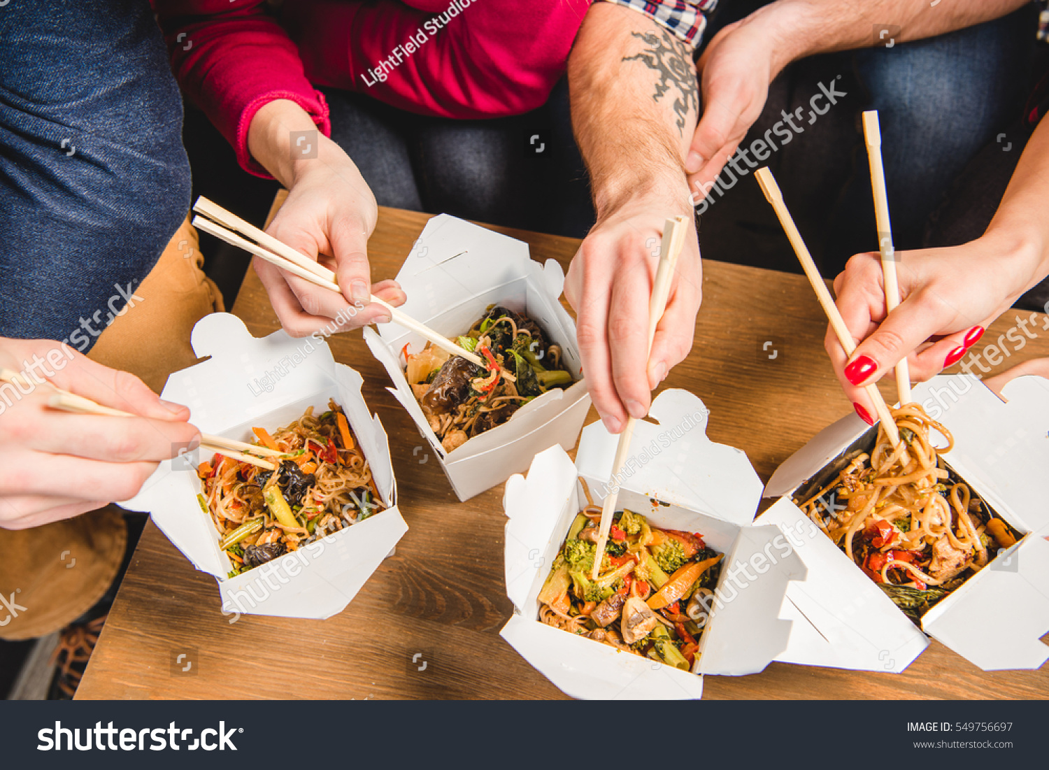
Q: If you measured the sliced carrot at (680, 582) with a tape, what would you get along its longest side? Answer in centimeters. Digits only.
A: 5.3
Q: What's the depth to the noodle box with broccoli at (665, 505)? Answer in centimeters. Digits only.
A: 37.9
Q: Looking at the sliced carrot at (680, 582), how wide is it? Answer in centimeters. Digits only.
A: 1.2
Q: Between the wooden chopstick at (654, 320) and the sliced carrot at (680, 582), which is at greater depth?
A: sliced carrot
